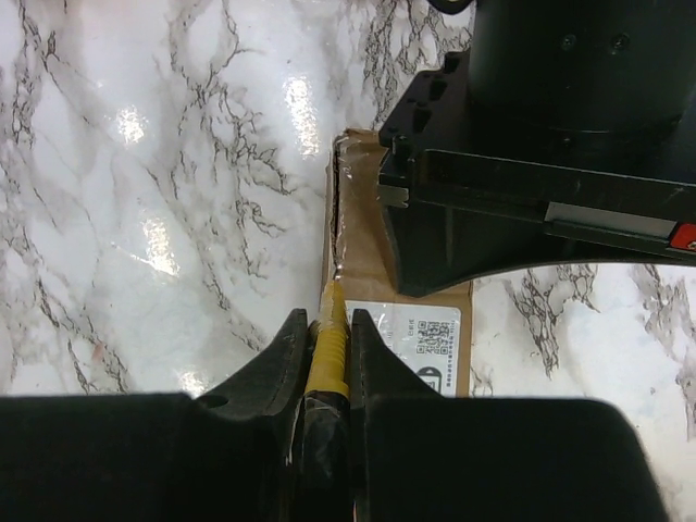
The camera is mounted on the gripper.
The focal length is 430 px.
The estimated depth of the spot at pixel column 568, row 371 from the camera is 11.7 in.
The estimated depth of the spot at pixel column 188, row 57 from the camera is 10.5 in.
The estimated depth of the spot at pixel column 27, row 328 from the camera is 10.1 in.
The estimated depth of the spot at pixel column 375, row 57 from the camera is 11.1 in.
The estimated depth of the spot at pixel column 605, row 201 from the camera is 4.0 in.
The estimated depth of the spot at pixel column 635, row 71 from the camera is 3.6 in.
